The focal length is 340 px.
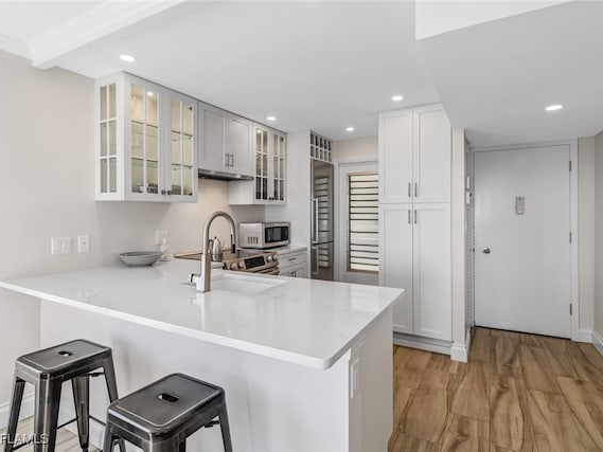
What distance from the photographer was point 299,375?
131 cm

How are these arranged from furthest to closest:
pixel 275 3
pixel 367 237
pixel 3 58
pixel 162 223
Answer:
pixel 367 237 → pixel 162 223 → pixel 3 58 → pixel 275 3

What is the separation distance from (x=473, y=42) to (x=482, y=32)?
0.08m

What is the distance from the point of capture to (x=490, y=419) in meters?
2.14

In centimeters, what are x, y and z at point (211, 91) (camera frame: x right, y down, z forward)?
(-75, -112, 285)

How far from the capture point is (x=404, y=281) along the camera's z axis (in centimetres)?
331

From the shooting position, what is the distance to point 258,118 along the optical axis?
142 inches

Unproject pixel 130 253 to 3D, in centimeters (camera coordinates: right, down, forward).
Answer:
(-138, 22, 281)

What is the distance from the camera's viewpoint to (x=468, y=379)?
2680mm

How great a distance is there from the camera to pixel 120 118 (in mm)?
2496

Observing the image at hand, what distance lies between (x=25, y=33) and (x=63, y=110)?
1.61 feet

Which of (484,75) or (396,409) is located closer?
(484,75)

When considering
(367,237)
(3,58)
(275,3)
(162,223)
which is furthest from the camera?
(367,237)

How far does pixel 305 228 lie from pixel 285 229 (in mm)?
244

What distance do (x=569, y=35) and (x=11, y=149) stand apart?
306 centimetres

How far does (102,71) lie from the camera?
250cm

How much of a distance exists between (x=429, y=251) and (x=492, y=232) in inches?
46.0

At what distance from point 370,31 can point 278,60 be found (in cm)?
66

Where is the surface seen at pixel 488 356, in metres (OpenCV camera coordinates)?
(1.76, 1.23, 3.12)

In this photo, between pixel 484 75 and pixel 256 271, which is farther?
pixel 256 271

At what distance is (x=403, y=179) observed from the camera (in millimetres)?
3302

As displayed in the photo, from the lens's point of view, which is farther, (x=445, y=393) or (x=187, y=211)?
(x=187, y=211)

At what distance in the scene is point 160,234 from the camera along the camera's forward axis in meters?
3.11
